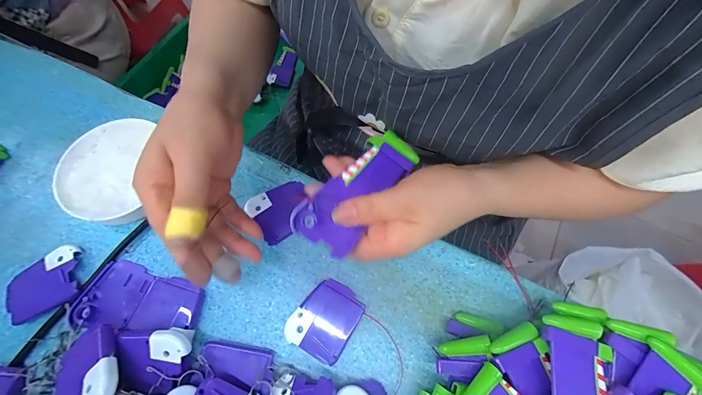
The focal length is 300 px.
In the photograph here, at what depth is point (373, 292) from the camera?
274 mm

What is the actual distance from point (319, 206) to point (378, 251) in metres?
0.059

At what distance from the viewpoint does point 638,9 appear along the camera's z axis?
15.5 centimetres

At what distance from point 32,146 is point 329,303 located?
1.166 feet

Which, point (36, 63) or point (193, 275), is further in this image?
point (36, 63)

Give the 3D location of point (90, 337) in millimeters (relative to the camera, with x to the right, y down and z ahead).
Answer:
(-193, 104, 225)

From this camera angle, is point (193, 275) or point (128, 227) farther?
point (128, 227)

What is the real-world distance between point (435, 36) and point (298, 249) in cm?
20.9

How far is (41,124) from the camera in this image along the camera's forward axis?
32.9 centimetres

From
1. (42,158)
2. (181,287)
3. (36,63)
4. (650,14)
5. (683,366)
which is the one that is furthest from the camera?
(36,63)

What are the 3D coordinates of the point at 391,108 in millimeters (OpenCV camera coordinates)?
(32, -71, 242)

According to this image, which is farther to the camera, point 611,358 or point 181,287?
point 181,287

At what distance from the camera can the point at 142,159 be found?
202 millimetres

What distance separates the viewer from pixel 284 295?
0.273 metres

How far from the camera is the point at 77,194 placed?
282mm

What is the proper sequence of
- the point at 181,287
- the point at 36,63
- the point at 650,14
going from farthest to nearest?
the point at 36,63 > the point at 181,287 > the point at 650,14

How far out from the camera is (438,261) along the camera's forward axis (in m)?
0.286

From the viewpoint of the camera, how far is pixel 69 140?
1.070ft

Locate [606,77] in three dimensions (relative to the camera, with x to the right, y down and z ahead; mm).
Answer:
(150, -70, 178)

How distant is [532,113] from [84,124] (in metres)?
0.440

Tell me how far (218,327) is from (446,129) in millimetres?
254

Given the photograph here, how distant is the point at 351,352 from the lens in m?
0.257

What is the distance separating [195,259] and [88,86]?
29.3cm
